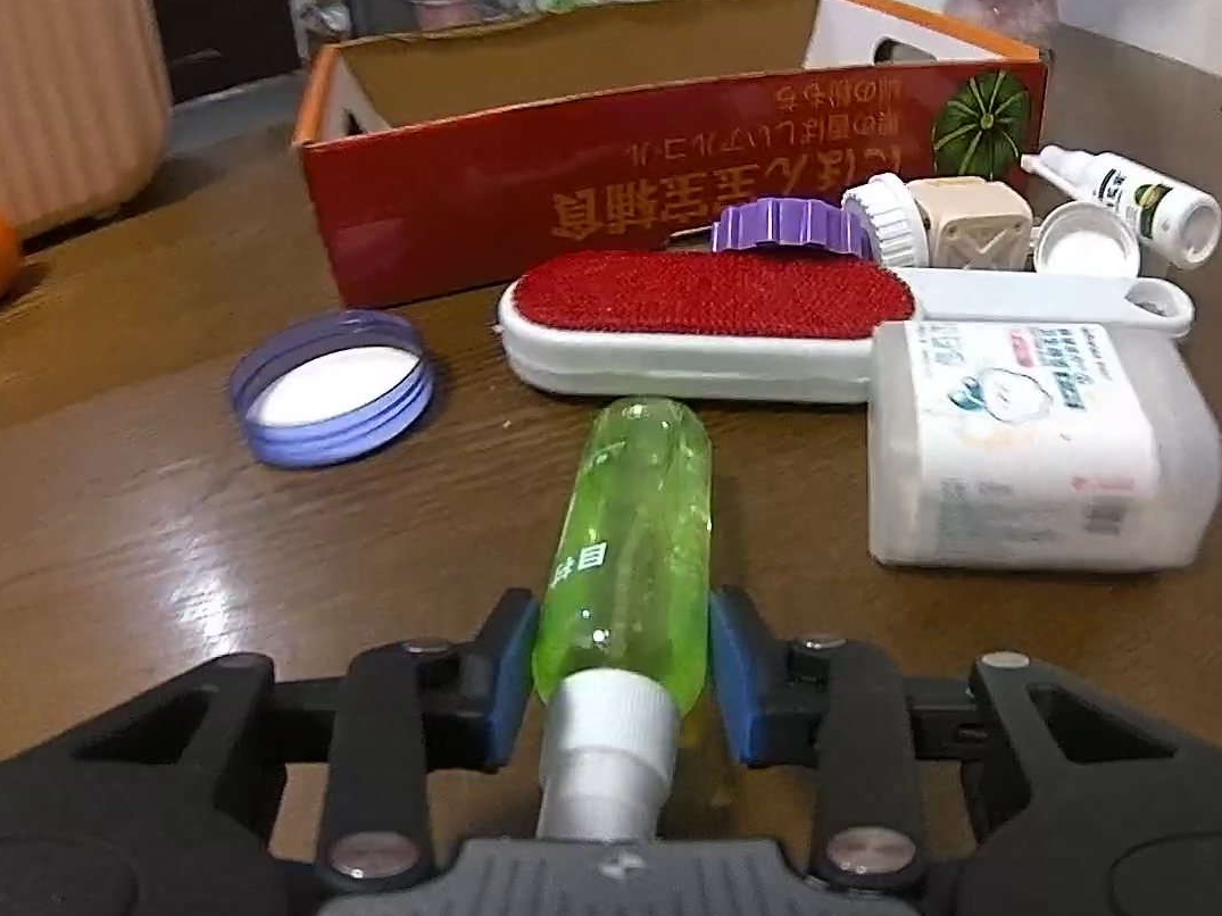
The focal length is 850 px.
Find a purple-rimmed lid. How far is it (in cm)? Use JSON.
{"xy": [772, 221], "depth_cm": 26.6}
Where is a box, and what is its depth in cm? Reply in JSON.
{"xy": [462, 153], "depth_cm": 29.7}
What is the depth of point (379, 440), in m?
0.251
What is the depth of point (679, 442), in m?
0.181
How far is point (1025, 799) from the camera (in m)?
0.065
